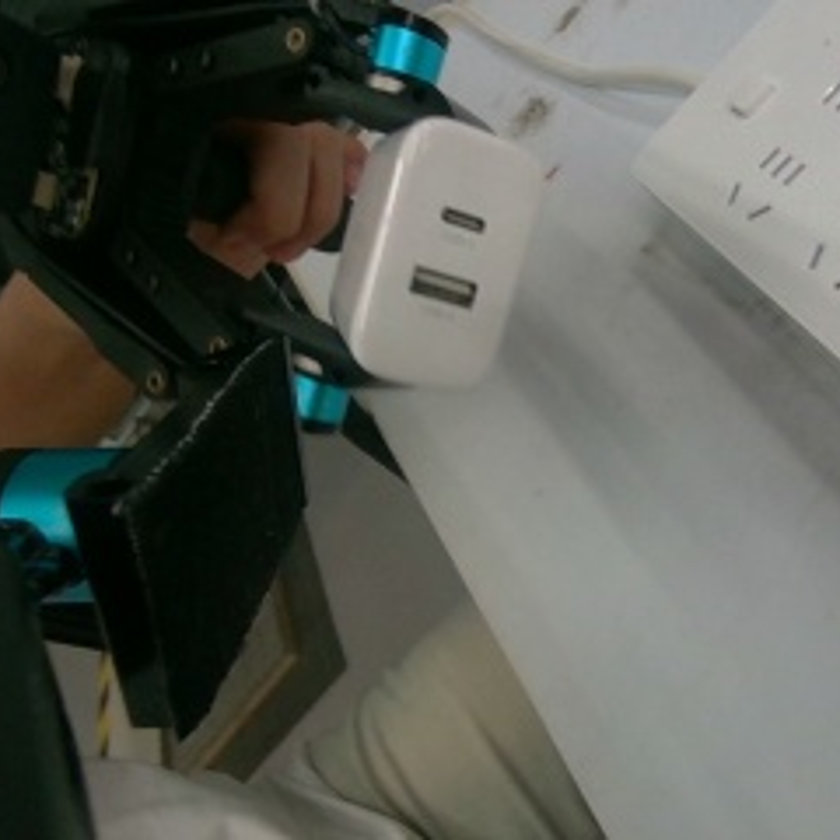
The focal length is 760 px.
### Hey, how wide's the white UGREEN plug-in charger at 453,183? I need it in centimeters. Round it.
4 centimeters, roughly.

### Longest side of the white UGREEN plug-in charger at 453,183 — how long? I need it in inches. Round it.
Around 2 inches long.

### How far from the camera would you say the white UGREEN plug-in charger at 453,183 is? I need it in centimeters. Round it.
Looks like 15 centimeters.

